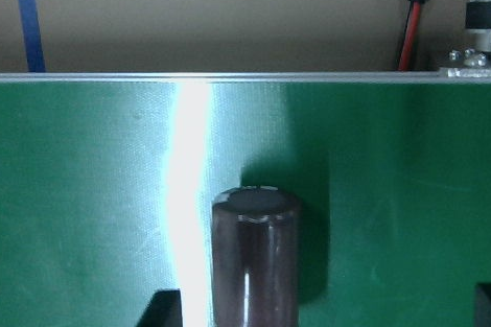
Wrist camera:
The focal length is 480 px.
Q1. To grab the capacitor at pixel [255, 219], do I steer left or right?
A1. left

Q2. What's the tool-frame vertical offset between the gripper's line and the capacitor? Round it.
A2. 3 centimetres up

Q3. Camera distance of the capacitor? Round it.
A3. 16 centimetres

